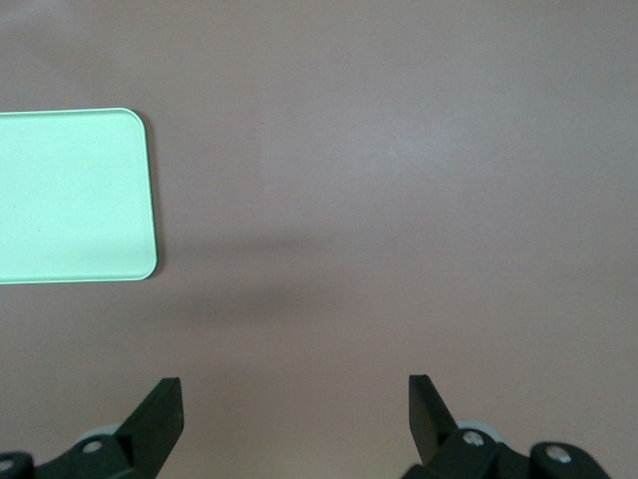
Kindly provide the distance between the tray near (70, 195) and the surface at (231, 50). I need it in inches. Answer in JSON.
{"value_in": 13.3}
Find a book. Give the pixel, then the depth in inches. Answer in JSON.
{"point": null, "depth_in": null}
